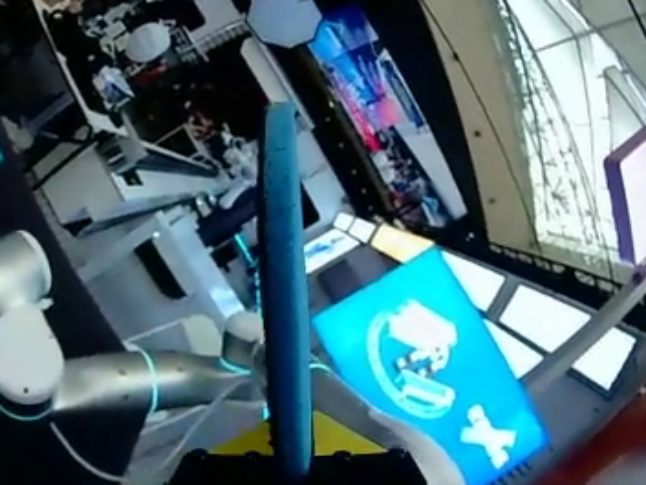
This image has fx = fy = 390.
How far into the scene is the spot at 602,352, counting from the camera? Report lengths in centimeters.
225.7cm
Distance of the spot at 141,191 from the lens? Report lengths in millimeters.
2725mm
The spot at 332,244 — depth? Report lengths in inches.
252.1in
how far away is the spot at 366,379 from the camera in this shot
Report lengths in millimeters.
1529mm
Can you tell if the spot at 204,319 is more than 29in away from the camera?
yep
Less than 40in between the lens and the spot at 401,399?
nope
